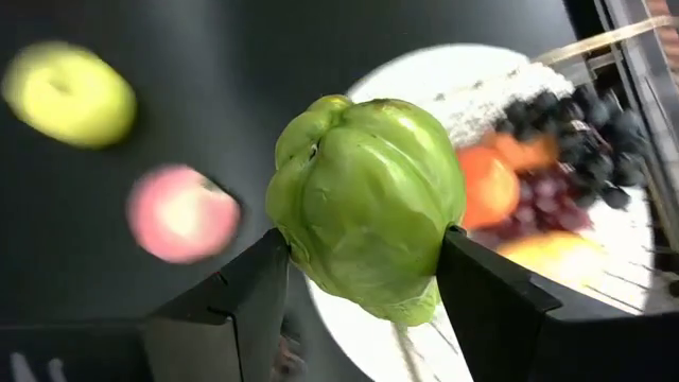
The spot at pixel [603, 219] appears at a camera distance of 362 mm.
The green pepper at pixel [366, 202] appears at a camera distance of 89 mm.
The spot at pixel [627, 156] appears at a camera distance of 269 mm.
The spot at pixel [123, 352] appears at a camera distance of 35 mm.
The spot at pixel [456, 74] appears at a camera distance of 363 mm.
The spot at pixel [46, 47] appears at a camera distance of 327 mm.
